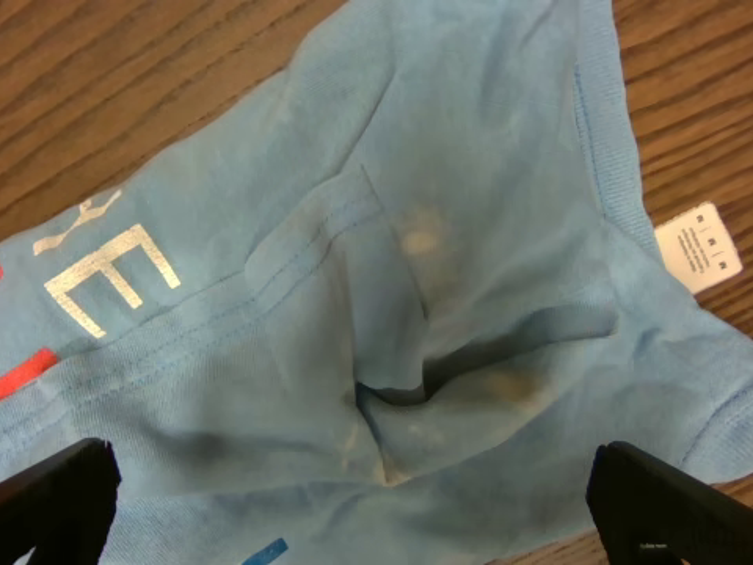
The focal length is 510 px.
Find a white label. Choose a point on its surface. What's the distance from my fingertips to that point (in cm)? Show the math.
Where the fingertips would meet: pixel (351, 467), depth ≈ 9.5 cm
White label: pixel (694, 237), depth ≈ 16.9 cm
Ahead = object depth − fingertip depth = 16.9 − 9.5 = 7.4 cm
Right of the fingertips ≈ 11.5 cm
Down from the fingertips ≈ -4.9 cm
Straight-line distance = √(ahead² + right² + down²) = √(7.4² + 11.5² + (-4.9)²) = 14.5 cm
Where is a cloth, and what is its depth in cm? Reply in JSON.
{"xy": [360, 314], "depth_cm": 15.6}
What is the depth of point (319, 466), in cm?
16.0
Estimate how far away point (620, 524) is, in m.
0.085
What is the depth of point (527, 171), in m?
0.153
